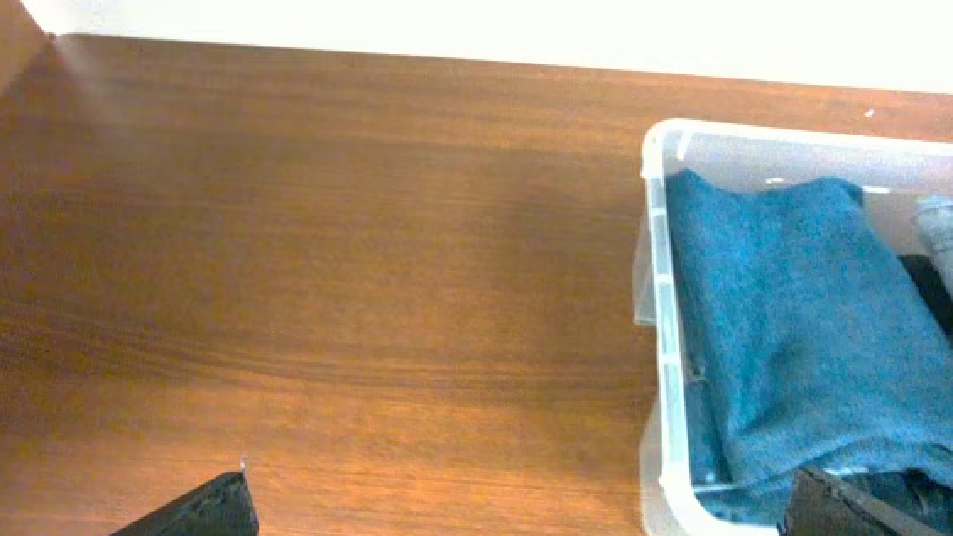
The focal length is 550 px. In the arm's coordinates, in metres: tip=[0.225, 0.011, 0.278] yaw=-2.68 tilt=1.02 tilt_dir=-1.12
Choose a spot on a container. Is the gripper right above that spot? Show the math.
Container: pixel (751, 159)
Spot straight below the gripper: below the picture
Error right in the picture ~ 0.164 m
Error up in the picture ~ 0.276 m
Picture right, in the arm's axes = (cos(yaw), sin(yaw)) = (cos(-2.68), sin(-2.68)) = (-0.895, -0.445)
Picture up, in the arm's axes = (-sin(yaw), cos(yaw)) = (0.445, -0.895)
Move = error right * picture right + error up * picture up = 0.164 * (-0.895, -0.445) + 0.276 * (0.445, -0.895) = (-0.024, -0.320) m
Target = tip + move = (0.225, 0.011) + (-0.024, -0.320) = (0.201, -0.309) m
Length of the move = sqrt((-0.024)**2 + (-0.320)**2) = 0.321 m
Lined up (within 0.02 m)? 0.321 >= 0.02, so no
